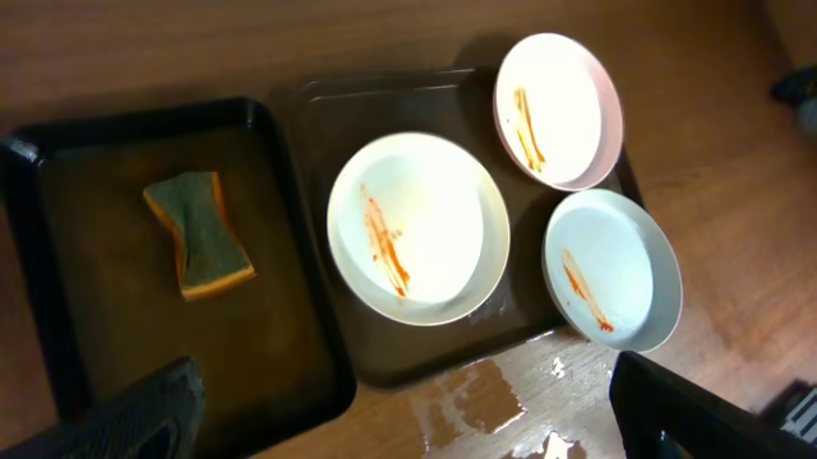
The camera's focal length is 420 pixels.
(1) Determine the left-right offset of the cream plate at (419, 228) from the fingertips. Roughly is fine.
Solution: right by 8 mm
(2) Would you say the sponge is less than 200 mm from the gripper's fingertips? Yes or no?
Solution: no
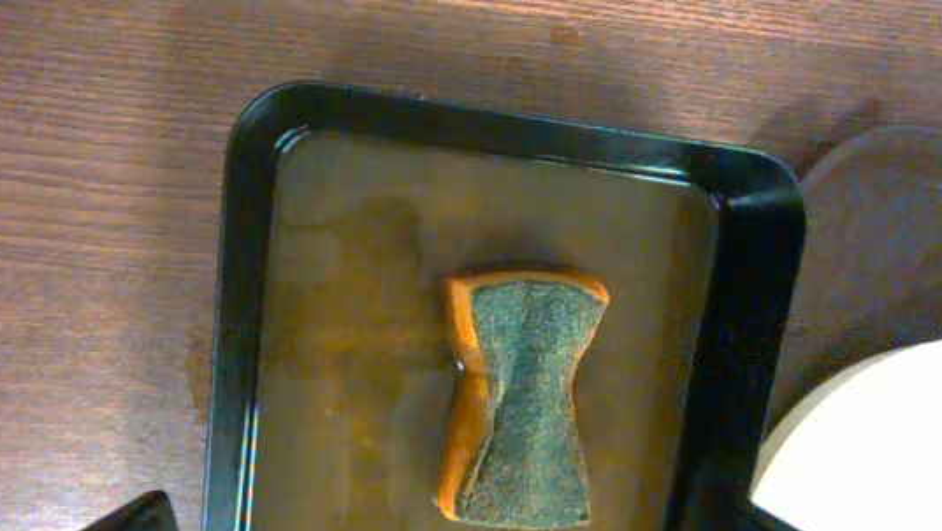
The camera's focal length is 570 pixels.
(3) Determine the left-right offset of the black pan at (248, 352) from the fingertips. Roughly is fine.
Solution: left by 71 mm
